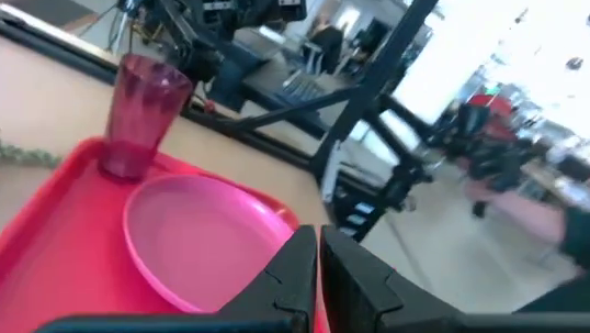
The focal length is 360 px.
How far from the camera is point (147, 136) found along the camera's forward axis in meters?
0.462

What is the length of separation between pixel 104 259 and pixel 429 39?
484.4 centimetres

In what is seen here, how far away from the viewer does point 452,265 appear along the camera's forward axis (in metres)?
3.168

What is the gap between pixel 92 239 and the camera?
1.271ft

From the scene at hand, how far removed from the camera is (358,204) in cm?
95.4

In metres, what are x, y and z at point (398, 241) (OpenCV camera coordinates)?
(0.876, 0.635, 3.015)

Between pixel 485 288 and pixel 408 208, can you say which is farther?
pixel 485 288

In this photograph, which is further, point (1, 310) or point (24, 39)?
point (24, 39)

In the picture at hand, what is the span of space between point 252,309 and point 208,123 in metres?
0.769

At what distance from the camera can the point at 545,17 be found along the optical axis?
4139 millimetres

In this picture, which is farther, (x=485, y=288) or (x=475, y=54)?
(x=475, y=54)

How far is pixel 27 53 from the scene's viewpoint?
0.647m

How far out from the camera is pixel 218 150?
73.8 cm

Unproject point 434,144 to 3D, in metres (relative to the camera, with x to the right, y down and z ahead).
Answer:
(0.349, -0.054, 0.898)

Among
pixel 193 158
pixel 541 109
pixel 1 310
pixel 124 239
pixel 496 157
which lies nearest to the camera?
pixel 1 310

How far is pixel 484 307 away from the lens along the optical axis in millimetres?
2825

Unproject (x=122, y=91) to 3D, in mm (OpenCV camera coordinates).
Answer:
(-212, -91, 430)

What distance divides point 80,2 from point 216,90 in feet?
12.229

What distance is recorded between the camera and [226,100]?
1.093 meters

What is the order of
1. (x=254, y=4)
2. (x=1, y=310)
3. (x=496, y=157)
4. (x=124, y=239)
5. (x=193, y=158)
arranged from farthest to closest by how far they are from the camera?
(x=496, y=157) → (x=193, y=158) → (x=254, y=4) → (x=124, y=239) → (x=1, y=310)

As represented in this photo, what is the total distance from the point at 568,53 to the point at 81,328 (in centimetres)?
535.2

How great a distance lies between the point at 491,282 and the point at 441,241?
56.0cm

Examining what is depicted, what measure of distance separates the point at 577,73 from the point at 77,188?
524.7 cm
